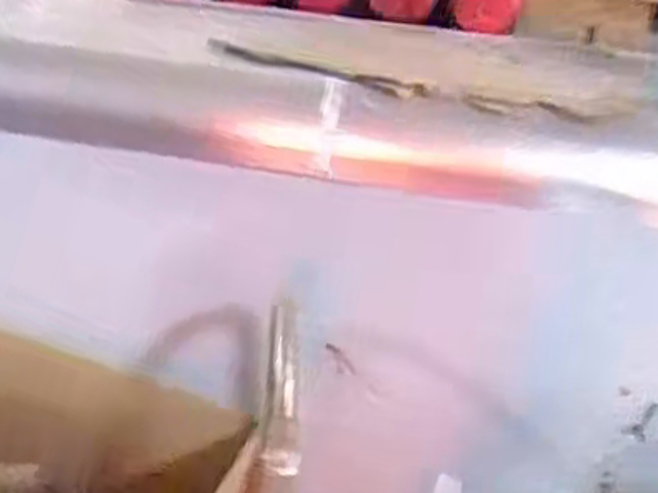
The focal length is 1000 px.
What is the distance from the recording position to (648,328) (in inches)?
36.27

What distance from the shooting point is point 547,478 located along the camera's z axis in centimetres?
98.7

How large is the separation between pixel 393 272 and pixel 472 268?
0.07m

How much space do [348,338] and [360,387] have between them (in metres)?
0.05

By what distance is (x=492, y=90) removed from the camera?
2.981ft

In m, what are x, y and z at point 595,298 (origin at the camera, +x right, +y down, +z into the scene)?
(0.228, 0.045, 0.917)

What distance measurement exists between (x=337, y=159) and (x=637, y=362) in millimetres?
318

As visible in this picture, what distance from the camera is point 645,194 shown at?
34.25 inches

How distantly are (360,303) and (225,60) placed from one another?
0.839 ft

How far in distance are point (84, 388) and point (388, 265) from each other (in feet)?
1.04

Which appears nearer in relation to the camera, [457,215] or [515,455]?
[457,215]

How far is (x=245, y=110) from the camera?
2.874ft

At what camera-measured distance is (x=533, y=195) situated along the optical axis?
0.88m

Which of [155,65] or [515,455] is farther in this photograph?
[515,455]

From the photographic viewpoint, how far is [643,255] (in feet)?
2.90

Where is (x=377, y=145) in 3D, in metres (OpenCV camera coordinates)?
(0.040, -0.087, 0.878)

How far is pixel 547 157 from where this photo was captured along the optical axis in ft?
2.87

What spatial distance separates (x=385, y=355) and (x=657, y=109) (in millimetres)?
324

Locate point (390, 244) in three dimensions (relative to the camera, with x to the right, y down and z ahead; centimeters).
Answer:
(5.3, -0.2, 90.6)

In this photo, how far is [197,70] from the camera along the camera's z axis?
89.9 cm
